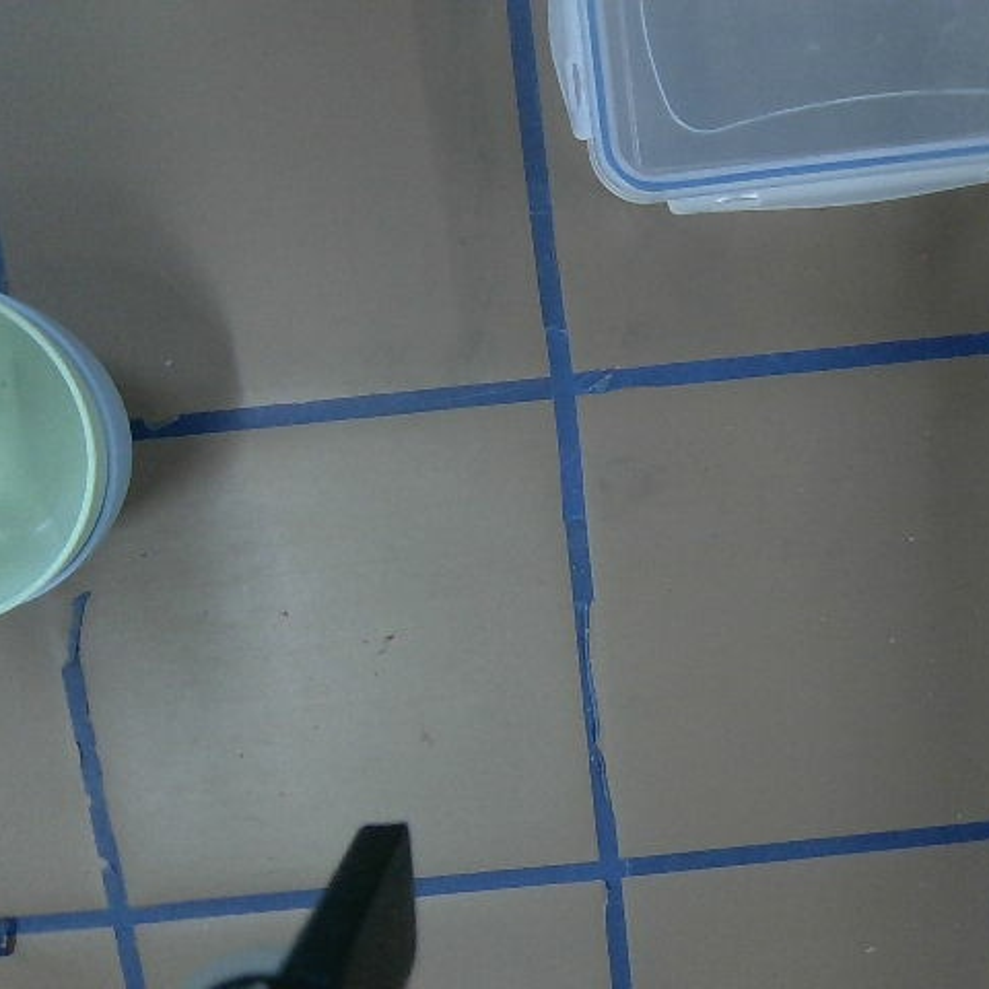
- gripper centering move for the green bowl at (33, 431): 10.8 inches left; 2.3 inches up
- jaw tips to the green bowl at (33, 431) forward along the approach axis: 10.4 inches
